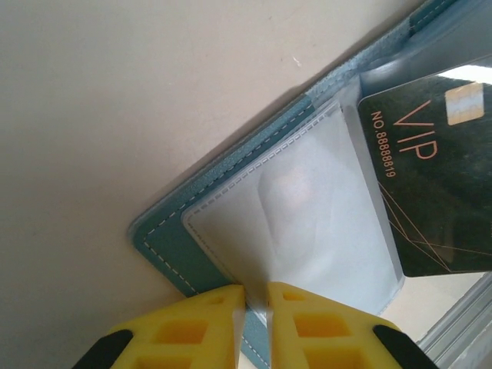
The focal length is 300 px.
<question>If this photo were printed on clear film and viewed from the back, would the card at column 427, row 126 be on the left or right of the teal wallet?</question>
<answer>left</answer>
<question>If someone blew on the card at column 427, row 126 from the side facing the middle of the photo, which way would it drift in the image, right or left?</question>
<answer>right</answer>
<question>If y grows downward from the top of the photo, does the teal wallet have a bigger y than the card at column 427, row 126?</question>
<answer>yes</answer>
